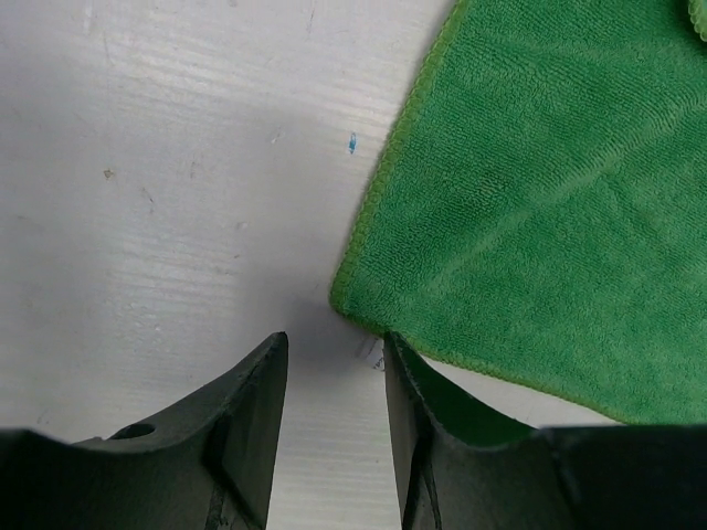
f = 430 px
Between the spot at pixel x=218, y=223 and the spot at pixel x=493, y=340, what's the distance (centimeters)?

11.1 cm

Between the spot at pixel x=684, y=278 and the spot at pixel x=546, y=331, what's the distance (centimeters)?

6.0 cm

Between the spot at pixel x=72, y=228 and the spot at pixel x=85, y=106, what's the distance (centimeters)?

3.8 cm

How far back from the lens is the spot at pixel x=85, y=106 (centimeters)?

12.9 cm

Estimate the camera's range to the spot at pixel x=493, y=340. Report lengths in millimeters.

168 mm

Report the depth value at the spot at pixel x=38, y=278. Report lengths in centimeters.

14.0 cm

